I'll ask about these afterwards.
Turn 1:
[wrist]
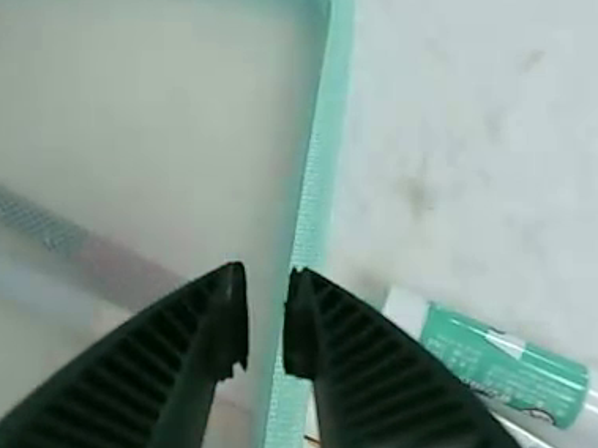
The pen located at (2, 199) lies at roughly two hundred twenty-eight millimetres from the camera.
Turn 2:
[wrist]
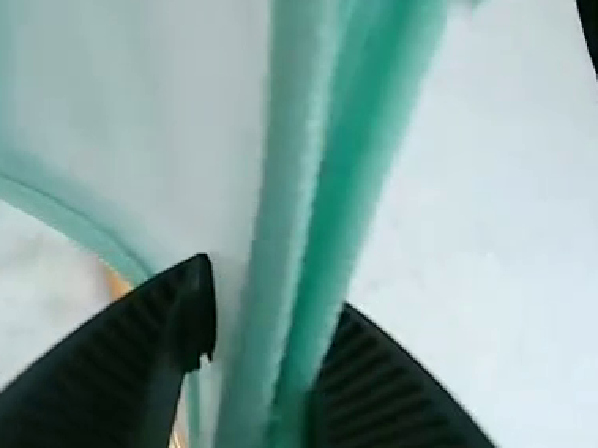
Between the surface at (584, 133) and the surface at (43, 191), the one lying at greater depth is the surface at (584, 133).
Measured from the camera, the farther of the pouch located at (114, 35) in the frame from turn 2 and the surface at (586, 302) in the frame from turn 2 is the surface at (586, 302) in the frame from turn 2.
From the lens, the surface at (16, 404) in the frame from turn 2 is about ninety-three millimetres away.
